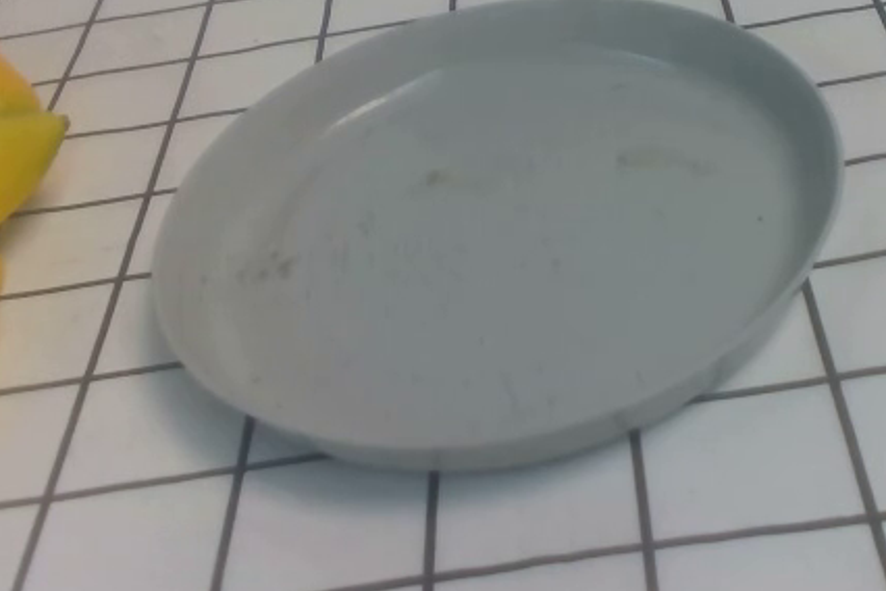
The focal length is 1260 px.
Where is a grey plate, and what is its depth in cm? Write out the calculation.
Location: (502, 232)
Edges: (156, 307), (838, 165)
Size in the image = sqrt((838 - 156)^2 + (307 - 165)^2) = 697 px
True size: about 18.6 cm
Depth = focal length * true size / size in the image = 1260 * 18.6 / 697 = 33.6 cm
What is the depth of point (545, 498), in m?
0.29
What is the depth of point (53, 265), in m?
0.39
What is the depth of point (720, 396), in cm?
30.3
